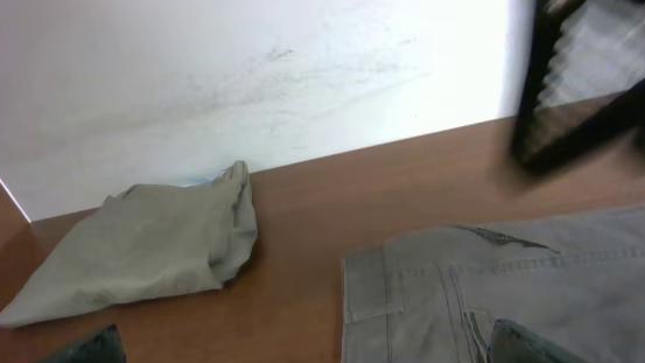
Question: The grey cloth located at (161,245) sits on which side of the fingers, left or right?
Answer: left

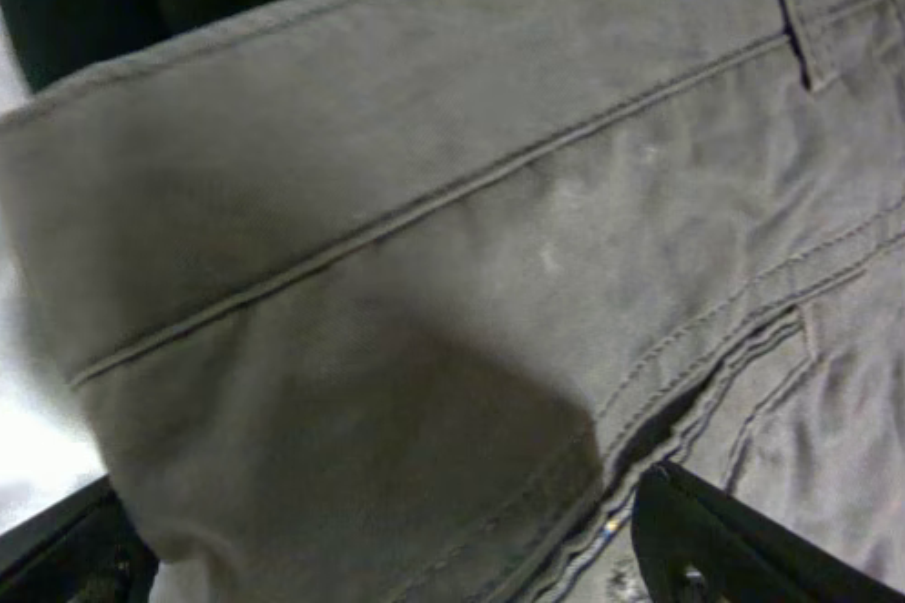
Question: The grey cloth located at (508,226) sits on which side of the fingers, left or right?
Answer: right

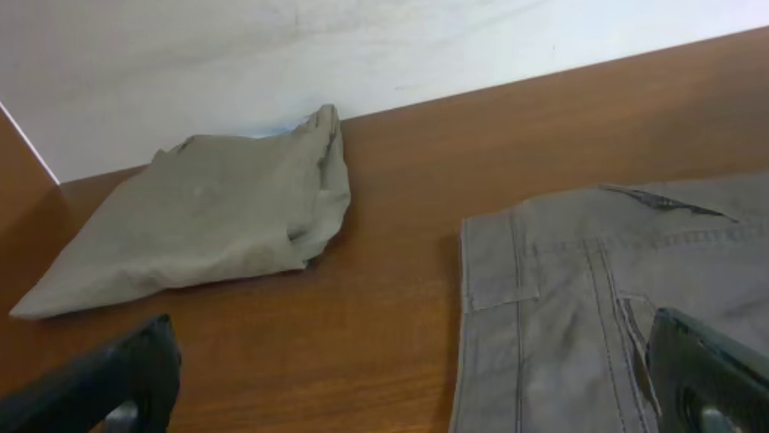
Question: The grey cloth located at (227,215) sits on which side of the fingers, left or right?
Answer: left

